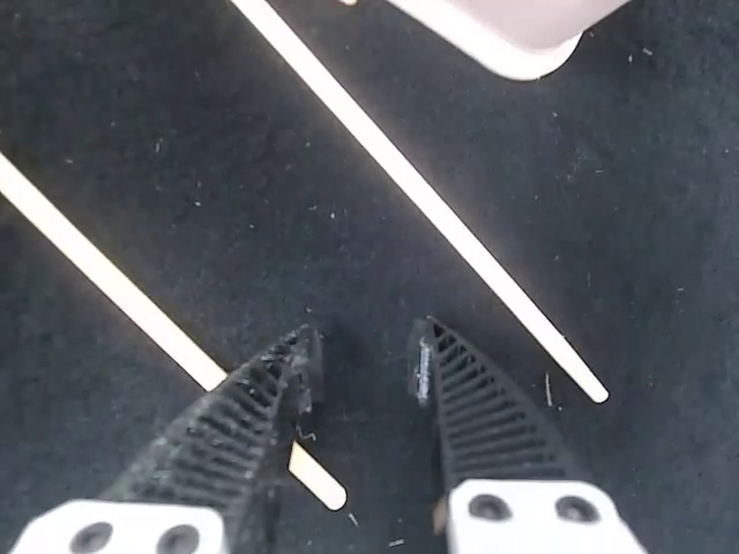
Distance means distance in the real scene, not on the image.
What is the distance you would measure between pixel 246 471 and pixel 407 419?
6.2cm

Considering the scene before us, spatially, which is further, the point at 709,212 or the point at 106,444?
the point at 709,212

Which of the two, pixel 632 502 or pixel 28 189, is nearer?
pixel 28 189

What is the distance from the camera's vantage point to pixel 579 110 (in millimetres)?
148

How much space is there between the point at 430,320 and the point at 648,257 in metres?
0.072

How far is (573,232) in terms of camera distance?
14.8cm

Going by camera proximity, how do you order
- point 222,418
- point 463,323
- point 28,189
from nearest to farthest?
point 222,418 → point 28,189 → point 463,323

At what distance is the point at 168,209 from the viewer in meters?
0.125

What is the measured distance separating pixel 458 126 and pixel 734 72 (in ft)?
0.303

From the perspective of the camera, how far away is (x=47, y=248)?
0.120 meters

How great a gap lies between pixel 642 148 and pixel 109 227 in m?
0.145

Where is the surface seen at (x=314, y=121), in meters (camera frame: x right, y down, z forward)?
(-0.012, -0.037, 0.132)

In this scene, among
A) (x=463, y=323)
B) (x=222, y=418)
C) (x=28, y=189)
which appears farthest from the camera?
(x=463, y=323)

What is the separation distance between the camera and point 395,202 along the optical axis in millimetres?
137

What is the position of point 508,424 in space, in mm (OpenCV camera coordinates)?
(26, 27, 93)

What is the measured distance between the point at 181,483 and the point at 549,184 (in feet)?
0.384

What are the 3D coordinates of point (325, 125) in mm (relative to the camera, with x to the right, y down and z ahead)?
(-10, -37, 133)

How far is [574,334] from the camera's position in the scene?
0.486 feet

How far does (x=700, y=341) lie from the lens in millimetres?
157

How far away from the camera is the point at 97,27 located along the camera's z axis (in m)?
0.122

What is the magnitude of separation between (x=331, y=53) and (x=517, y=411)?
0.313 feet

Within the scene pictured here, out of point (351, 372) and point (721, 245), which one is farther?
point (721, 245)

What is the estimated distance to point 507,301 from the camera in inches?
5.64
